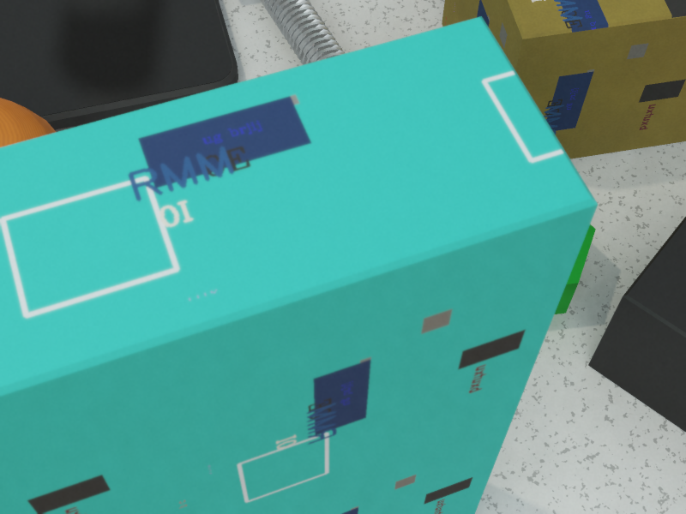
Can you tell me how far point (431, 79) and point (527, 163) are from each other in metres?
0.020

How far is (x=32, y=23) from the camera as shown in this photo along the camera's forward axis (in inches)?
15.61

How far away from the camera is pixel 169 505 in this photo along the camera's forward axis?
0.580 feet

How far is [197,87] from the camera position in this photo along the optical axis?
0.381 meters

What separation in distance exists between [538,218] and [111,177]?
60mm

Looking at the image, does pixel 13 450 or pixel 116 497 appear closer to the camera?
pixel 13 450

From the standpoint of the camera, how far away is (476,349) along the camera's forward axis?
6.67 inches

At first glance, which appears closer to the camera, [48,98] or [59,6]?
[48,98]

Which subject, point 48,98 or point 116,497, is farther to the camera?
point 48,98

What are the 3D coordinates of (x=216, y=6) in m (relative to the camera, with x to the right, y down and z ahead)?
(-0.050, -0.100, 0.403)

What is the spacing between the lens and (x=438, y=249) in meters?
0.137

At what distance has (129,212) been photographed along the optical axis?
13.9 cm

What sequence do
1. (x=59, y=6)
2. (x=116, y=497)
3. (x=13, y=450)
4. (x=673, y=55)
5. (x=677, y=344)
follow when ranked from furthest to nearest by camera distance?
(x=59, y=6) > (x=673, y=55) > (x=677, y=344) > (x=116, y=497) > (x=13, y=450)

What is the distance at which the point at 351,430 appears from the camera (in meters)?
0.179

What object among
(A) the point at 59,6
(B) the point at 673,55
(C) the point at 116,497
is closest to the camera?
(C) the point at 116,497

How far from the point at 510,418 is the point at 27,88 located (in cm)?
24.9

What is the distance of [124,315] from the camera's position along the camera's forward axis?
13.1cm

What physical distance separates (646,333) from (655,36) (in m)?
0.098

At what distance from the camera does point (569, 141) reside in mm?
365

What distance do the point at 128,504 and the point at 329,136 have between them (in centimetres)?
7.1

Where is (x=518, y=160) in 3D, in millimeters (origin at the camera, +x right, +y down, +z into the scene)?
(25, -14, 145)

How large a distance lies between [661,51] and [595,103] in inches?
1.10

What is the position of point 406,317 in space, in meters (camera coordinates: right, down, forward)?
(0.009, 0.009, 0.149)
